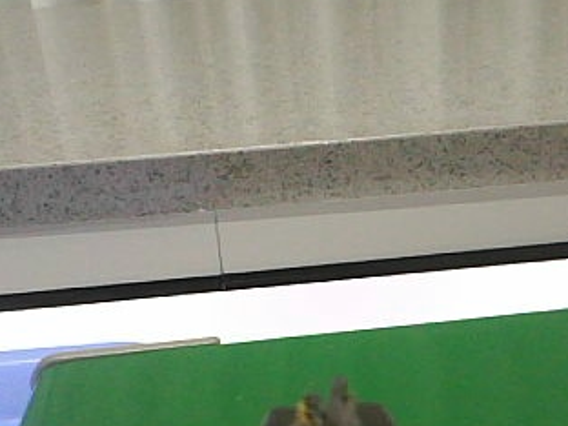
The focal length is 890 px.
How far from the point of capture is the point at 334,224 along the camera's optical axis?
1.857 ft

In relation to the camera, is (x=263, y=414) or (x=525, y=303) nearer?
(x=263, y=414)

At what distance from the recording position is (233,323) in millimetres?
526

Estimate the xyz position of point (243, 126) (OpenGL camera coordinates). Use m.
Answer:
(-0.026, 0.055, -0.578)

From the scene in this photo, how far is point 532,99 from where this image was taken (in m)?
0.586

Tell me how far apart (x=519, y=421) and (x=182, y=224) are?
29.6 cm

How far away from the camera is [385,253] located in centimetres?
57.8

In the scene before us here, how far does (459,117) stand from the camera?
1.854ft

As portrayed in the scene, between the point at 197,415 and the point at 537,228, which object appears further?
the point at 537,228

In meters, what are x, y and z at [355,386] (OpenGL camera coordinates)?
(0.028, -0.067, -0.341)

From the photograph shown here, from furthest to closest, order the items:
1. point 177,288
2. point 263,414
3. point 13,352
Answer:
point 177,288 > point 13,352 > point 263,414

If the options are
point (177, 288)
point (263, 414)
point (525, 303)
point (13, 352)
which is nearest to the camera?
point (263, 414)

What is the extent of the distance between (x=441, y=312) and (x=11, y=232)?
265mm

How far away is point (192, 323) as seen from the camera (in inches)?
20.85

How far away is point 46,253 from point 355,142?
8.05 inches

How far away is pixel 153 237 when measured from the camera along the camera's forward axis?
56.4 centimetres

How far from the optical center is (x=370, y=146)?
0.541 meters

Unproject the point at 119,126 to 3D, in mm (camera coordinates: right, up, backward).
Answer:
(-108, 56, -597)

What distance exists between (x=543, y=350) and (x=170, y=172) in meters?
0.267

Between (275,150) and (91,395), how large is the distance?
0.751 ft

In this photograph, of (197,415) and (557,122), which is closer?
(197,415)

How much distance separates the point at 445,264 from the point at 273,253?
113 millimetres

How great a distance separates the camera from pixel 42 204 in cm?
54.8
